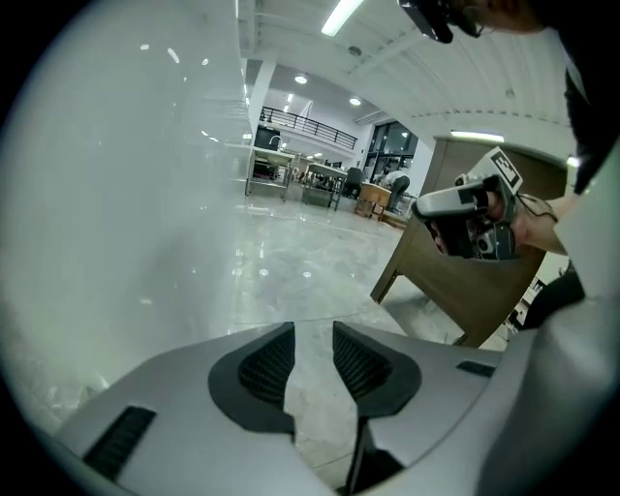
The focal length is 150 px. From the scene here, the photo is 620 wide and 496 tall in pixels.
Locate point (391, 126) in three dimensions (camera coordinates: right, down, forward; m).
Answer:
(3.981, -6.187, 5.544)

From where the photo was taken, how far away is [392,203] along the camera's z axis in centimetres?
406.1

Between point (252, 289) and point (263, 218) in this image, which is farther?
point (263, 218)

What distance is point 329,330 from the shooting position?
1.550 feet

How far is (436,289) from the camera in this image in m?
0.414

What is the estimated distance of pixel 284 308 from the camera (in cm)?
51.7

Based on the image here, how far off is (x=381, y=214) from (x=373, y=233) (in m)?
1.807

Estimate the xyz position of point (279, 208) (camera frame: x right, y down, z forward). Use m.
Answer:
(-0.450, -0.558, 1.941)

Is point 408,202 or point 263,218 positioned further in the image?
point 408,202

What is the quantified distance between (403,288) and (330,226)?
111.1cm

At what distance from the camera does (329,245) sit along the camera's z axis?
119.3 centimetres

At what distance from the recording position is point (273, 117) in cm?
595.2

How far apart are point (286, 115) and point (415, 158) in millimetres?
6405

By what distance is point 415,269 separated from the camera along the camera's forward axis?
1.663 ft

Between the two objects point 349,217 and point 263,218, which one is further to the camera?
point 349,217

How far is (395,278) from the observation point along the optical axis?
1.988 feet

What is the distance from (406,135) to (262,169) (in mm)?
6652
